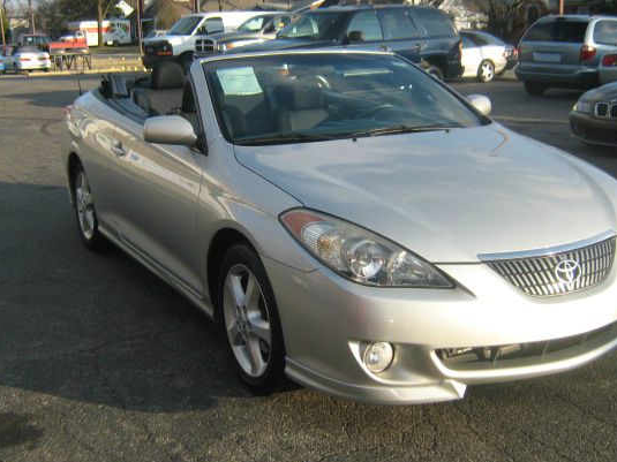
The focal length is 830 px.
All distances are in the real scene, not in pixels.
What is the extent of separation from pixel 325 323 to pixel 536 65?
14565mm

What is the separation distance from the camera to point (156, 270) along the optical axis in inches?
188

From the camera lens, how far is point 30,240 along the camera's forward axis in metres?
6.67

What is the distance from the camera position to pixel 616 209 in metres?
3.57

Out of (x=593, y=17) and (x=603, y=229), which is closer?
(x=603, y=229)

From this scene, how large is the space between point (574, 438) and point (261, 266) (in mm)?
1410

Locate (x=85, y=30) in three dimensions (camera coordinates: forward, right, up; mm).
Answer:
(77024, -20358, 18360)

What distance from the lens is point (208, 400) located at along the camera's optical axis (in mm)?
3670

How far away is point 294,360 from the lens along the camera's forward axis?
3302 millimetres

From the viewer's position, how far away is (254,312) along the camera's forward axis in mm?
3613

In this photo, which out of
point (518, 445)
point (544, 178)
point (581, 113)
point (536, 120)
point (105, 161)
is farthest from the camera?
point (536, 120)

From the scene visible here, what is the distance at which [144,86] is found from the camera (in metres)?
6.48

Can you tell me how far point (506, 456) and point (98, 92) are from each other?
4427 mm

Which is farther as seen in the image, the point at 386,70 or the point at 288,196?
the point at 386,70

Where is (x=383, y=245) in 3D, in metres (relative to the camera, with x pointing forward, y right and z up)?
(3.10, 0.28, -0.06)

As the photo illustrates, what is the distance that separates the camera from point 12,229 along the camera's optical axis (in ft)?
23.0

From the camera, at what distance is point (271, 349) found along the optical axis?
344 cm

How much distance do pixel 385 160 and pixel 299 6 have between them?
50.7 metres

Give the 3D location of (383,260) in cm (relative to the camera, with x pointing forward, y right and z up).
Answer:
(308, 28, -11)

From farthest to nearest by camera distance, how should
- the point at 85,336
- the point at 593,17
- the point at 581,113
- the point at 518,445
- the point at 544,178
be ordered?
the point at 593,17, the point at 581,113, the point at 85,336, the point at 544,178, the point at 518,445

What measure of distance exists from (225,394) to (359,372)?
2.92ft

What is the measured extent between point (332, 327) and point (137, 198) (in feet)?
7.21

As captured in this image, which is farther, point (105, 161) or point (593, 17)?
point (593, 17)
